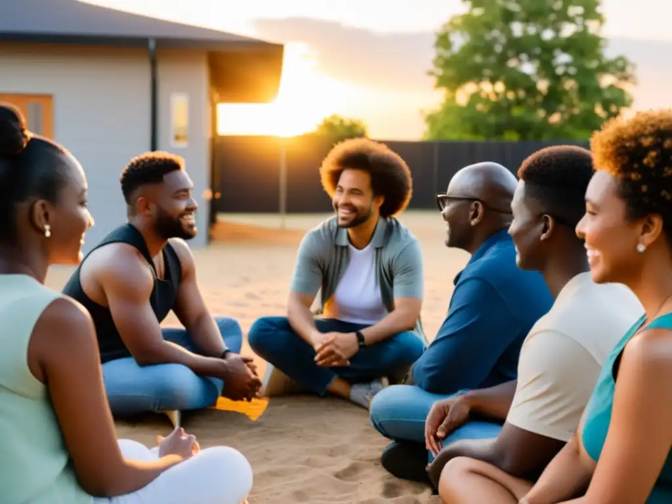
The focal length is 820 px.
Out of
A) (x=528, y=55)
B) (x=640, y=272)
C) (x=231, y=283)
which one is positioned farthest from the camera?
(x=528, y=55)

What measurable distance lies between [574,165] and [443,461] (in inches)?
39.8

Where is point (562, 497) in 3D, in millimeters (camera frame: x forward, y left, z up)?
(1907, -528, -573)

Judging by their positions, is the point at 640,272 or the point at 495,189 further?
the point at 495,189

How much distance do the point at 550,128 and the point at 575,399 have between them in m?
35.2

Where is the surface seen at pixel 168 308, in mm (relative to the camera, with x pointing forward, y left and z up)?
(4133, 843, -283)

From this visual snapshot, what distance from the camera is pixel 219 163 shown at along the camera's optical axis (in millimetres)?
23250

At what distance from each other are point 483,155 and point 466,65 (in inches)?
384

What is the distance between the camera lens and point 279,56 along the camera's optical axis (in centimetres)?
1388

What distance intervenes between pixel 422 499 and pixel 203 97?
11.3 meters

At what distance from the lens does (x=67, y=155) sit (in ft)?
6.37

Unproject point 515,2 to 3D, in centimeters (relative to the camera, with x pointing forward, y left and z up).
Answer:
(3703, -812, 1130)

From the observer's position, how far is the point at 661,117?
1.66 meters

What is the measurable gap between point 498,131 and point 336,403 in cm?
3268

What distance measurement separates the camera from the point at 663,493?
5.34 ft

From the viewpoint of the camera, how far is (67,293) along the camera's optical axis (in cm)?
374

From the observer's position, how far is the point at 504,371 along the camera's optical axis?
10.1 ft

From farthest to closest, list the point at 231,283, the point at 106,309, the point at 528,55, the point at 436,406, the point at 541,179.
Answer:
the point at 528,55, the point at 231,283, the point at 106,309, the point at 436,406, the point at 541,179

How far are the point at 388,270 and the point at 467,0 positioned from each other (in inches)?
1403

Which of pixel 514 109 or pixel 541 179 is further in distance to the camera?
pixel 514 109

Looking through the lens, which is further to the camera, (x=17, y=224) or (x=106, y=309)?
(x=106, y=309)

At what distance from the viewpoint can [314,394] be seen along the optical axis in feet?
15.7

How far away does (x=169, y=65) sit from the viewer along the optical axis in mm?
13500
